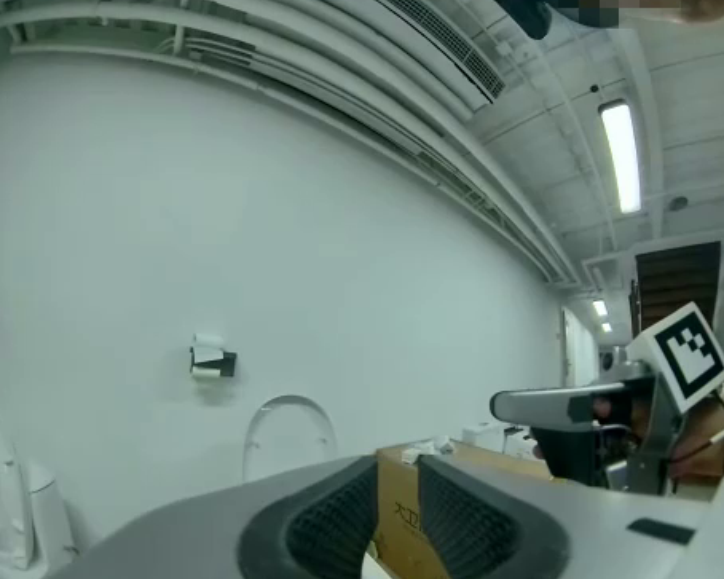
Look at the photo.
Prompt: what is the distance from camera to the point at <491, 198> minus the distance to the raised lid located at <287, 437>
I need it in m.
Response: Around 1.05m.

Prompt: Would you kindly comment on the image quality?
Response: Wide-angle distortion, slightly soft, greenish tint

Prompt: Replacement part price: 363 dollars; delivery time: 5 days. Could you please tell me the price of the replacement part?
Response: 363 dollars

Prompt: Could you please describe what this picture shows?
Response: A wide-angle view from a gripper shows a pale-walled room with a toilet with its lid up, a wall-mounted paper holder, a cardboard box, a second gripper device with a black-and-white marker, and exposed pipes overhead.

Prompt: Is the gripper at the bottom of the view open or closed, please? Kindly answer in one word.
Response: Open

